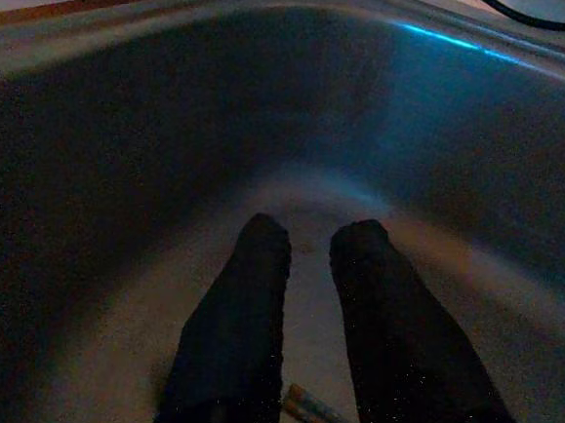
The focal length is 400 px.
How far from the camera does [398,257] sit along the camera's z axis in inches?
3.17

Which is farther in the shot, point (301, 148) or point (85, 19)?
point (301, 148)

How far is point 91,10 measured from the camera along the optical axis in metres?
0.19

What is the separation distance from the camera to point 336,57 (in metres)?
0.27

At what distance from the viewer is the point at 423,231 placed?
312 millimetres

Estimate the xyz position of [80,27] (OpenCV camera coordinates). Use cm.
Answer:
(-9.1, -8.3, 17.4)

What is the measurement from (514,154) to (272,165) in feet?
0.56

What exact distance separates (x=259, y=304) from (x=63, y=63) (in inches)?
5.99

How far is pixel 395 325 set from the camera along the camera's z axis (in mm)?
63

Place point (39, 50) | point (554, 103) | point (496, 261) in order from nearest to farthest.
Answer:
1. point (39, 50)
2. point (554, 103)
3. point (496, 261)

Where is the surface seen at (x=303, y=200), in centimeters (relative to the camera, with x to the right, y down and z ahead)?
(1.8, -0.9, 32.7)

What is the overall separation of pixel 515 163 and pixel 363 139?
105 mm

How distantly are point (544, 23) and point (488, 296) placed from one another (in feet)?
0.65

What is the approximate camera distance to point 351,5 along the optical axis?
0.26m

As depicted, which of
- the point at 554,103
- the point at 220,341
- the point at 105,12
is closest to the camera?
the point at 220,341

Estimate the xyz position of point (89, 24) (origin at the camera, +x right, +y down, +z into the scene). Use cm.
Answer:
(-8.9, -8.6, 17.8)

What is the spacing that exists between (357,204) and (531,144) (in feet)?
0.42

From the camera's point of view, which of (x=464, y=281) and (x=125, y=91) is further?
(x=464, y=281)

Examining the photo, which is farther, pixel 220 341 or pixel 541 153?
pixel 541 153

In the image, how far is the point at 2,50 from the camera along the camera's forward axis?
0.15 meters

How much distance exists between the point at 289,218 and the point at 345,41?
0.14 m

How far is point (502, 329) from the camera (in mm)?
291

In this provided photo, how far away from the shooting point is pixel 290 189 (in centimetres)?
32.5
